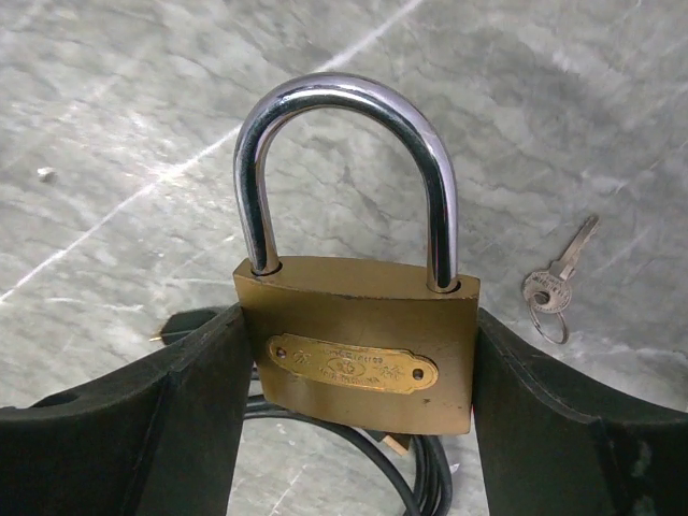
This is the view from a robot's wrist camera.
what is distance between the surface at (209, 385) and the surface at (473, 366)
It's about 0.066 meters.
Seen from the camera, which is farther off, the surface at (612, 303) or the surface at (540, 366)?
Probably the surface at (612, 303).
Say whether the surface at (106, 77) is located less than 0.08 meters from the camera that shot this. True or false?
false
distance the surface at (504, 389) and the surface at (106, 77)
0.181 meters or so.
